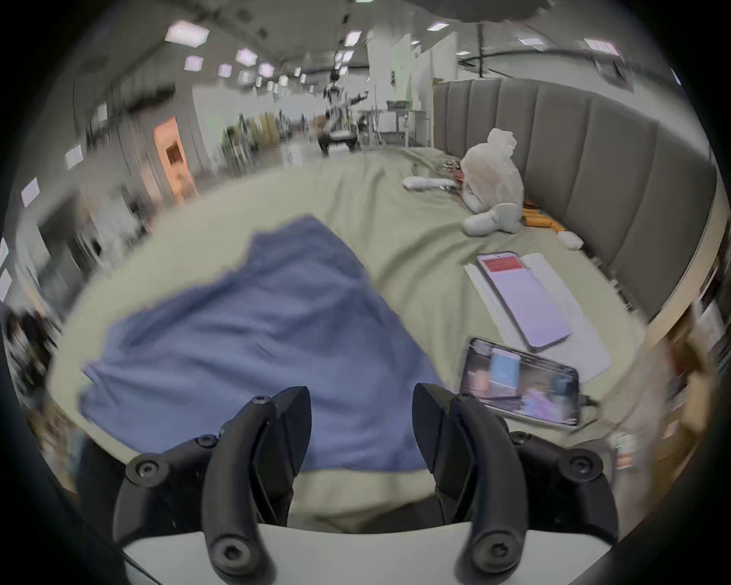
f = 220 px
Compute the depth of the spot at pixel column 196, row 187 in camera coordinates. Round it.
385cm.
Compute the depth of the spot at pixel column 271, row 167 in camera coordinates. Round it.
337cm.
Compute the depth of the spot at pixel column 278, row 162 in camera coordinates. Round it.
361cm.
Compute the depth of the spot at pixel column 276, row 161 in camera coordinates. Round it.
367cm.
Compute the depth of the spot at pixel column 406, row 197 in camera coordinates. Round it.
46cm.
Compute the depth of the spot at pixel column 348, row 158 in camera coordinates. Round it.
81cm.
